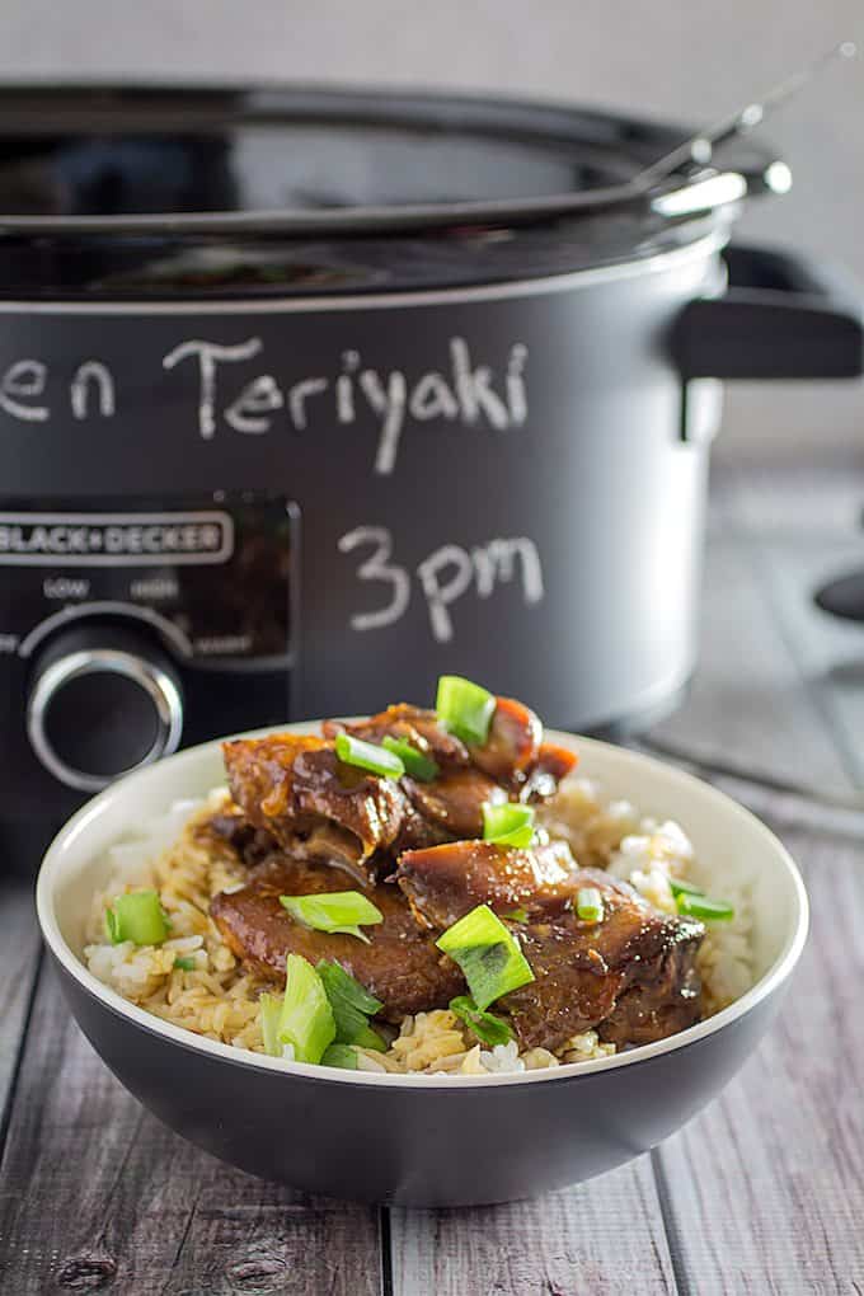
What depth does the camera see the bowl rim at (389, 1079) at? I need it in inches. approx. 20 inches
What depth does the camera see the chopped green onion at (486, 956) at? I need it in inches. approx. 21 inches
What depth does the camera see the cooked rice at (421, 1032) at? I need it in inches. approx. 22 inches
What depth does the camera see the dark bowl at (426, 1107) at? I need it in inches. approx. 21 inches
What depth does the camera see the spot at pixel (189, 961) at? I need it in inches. approx. 23 inches
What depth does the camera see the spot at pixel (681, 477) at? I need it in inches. approx. 29 inches
